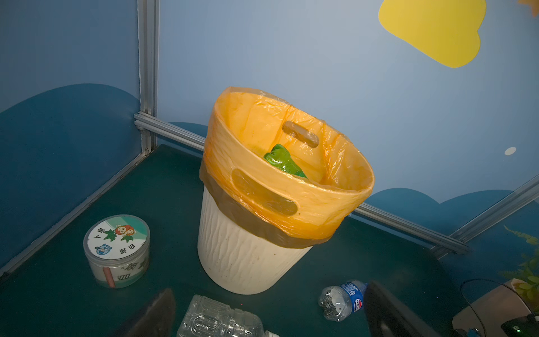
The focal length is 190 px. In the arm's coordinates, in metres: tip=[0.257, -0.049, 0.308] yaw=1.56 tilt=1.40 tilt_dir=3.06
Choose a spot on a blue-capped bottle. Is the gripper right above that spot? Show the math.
Blue-capped bottle: pixel (341, 298)
Where the gripper would land: below the picture
Error right in the picture ≈ 0.270 m
Error up in the picture ≈ 0.126 m
Picture right, in the arm's axes = (cos(yaw), sin(yaw)) = (cos(1.56), sin(1.56)) = (0.011, 1.000)
Picture up, in the arm's axes = (-sin(yaw), cos(yaw)) = (-1.000, 0.011)
Move = error right × picture right + error up × picture up = 0.270 × (0.011, 1.000) + 0.126 × (-1.000, 0.011) = (-0.123, 0.271) m
Target = tip + move = (0.257, -0.049) + (-0.123, 0.271) = (0.134, 0.222) m
Distance to move = √((-0.123)² + 0.271²) = 0.298 m
Lined up (within 0.02 m)? 0.298 ≥ 0.02, so no
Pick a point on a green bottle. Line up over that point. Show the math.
Green bottle: pixel (279, 158)
Where the gripper would land: below the picture
Error right in the picture ≈ 0.057 m
Error up in the picture ≈ 0.261 m
Picture right, in the arm's axes = (cos(yaw), sin(yaw)) = (cos(1.56), sin(1.56)) = (0.011, 1.000)
Picture up, in the arm's axes = (-sin(yaw), cos(yaw)) = (-1.000, 0.011)
Move = error right × picture right + error up × picture up = 0.057 × (0.011, 1.000) + 0.261 × (-1.000, 0.011) = (-0.260, 0.060) m
Target = tip + move = (0.257, -0.049) + (-0.260, 0.060) = (-0.003, 0.011) m
Distance to move = √((-0.260)² + 0.060²) = 0.267 m
Lined up already (within 0.02 m)? 0.267 ≥ 0.02, so no
